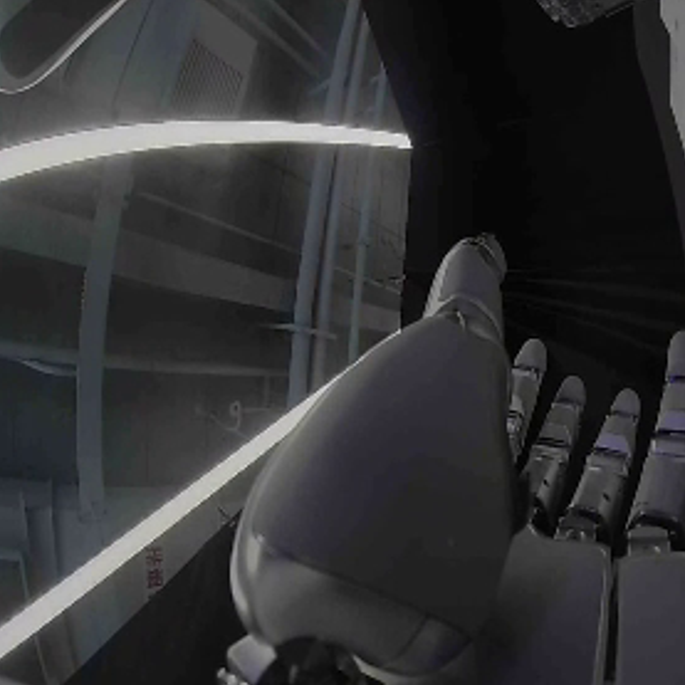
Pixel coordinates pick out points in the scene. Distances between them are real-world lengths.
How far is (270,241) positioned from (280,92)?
3.252 feet

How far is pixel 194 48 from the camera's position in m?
1.991

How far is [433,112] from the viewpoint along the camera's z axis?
1480mm

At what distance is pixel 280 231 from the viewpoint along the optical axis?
2.406m

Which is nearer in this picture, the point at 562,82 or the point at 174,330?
the point at 562,82

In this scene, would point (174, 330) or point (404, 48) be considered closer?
point (404, 48)

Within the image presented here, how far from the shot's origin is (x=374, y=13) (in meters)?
1.266

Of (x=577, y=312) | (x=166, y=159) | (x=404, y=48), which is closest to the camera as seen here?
(x=577, y=312)

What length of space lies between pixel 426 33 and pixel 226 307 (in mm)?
1803

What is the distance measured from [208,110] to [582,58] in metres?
2.335

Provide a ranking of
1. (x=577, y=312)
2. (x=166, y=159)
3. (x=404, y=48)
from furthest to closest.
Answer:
(x=166, y=159), (x=404, y=48), (x=577, y=312)

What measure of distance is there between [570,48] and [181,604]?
1.980 metres

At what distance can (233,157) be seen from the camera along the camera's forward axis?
2.157m

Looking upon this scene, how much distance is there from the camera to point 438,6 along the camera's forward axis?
1080 mm

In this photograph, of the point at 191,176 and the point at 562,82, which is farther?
the point at 191,176

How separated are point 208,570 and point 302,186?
2080 millimetres

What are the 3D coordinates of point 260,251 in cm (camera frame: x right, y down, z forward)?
(-59.6, -51.1, 235.6)

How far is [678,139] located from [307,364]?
2.232 meters

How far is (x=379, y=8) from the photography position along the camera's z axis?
124.0 centimetres

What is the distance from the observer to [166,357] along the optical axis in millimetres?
2090

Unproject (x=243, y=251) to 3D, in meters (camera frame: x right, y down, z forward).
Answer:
(-0.705, -0.496, 2.290)

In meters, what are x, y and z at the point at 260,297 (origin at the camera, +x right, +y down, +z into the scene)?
(-0.587, -0.247, 2.378)

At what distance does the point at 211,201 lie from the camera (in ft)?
6.949
